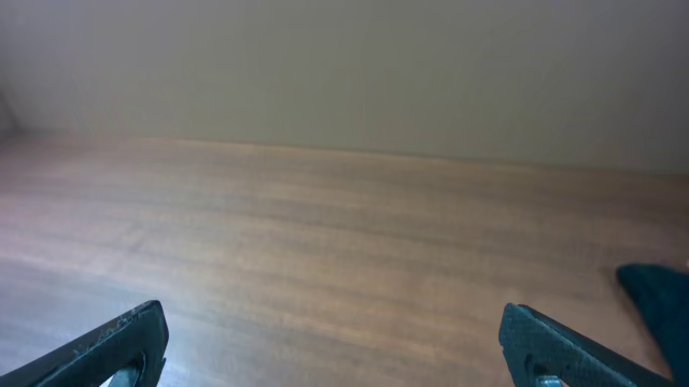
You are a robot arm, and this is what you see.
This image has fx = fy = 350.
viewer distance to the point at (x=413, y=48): 0.52 meters
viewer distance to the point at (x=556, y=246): 0.39 meters
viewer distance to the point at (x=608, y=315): 0.31 meters
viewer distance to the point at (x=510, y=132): 0.54 meters
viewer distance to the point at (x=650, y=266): 0.33 meters
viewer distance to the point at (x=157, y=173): 0.60 meters
